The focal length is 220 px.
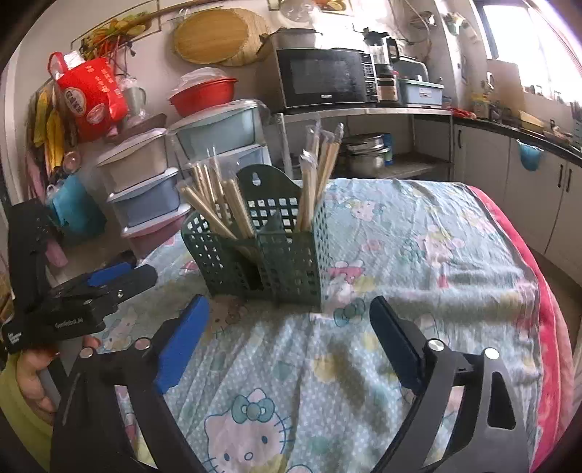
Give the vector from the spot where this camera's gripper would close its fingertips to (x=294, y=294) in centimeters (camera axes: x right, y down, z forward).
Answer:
(0.5, 2.9, 13.2)

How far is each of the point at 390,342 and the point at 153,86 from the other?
1.261 metres

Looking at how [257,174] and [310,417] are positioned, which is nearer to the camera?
[310,417]

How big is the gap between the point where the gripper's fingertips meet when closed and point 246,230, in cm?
11.5

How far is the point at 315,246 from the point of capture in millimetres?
212

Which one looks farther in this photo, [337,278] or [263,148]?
[263,148]

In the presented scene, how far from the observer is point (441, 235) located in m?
0.323

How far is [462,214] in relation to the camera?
1.192ft

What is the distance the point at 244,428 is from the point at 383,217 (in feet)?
1.335

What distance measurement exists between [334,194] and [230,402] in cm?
48.8

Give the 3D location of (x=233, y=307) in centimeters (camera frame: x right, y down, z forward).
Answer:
(-7.4, 9.2, 28.3)

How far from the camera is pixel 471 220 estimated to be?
1.106 feet

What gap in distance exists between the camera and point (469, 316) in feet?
0.599

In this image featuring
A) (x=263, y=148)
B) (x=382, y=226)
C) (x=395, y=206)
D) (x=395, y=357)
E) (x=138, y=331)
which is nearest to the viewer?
(x=395, y=357)

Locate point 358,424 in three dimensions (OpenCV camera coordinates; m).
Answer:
(0.058, 0.155, 0.133)

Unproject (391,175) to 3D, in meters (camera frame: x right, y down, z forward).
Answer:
(0.520, -0.321, 1.019)

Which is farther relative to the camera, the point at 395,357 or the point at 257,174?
the point at 257,174

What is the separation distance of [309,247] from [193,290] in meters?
0.216

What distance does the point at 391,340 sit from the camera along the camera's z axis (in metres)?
0.084

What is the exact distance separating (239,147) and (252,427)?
0.833 meters

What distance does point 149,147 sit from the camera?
2.150 ft

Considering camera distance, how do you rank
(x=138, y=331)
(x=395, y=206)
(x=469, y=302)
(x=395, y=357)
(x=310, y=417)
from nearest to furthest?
(x=395, y=357) → (x=310, y=417) → (x=469, y=302) → (x=138, y=331) → (x=395, y=206)

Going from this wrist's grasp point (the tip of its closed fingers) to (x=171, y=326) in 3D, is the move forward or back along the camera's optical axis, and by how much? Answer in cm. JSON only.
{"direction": "back", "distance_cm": 4.7}

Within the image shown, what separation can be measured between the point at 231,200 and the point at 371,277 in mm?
205

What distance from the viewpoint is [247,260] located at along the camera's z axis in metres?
0.265

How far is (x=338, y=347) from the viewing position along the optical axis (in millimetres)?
207

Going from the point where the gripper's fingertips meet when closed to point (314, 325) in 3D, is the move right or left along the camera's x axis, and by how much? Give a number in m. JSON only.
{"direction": "right", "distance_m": 0.028}
